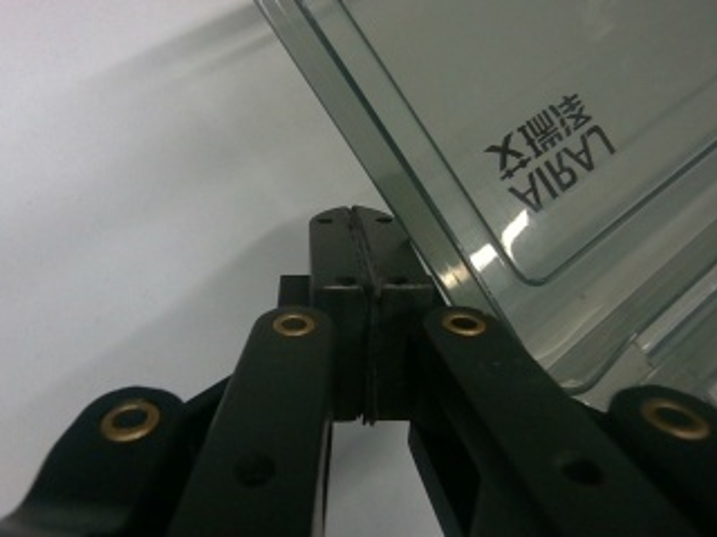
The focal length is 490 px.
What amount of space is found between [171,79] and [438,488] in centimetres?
10.6

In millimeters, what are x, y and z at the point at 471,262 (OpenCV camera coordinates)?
(24, -1, 107)

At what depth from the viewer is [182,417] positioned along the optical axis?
0.061 m

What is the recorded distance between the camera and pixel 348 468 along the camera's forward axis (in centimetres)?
9.6

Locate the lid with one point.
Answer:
(567,110)

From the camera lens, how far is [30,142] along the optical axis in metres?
0.102

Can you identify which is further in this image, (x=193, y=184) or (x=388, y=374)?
(x=193, y=184)

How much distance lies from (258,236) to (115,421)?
57mm

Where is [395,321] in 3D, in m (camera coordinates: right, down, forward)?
(0.006, 0.009, 0.084)

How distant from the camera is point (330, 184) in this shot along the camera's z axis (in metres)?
0.111

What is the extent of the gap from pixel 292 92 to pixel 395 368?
0.074 m

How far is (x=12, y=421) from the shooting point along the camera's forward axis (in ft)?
0.278

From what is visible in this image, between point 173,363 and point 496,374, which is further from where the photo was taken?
point 173,363

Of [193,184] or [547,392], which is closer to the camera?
[547,392]

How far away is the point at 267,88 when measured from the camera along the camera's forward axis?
120 millimetres

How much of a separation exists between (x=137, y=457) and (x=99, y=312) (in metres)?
0.052

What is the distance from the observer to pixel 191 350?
97 mm

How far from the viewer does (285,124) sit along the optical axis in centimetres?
11.8
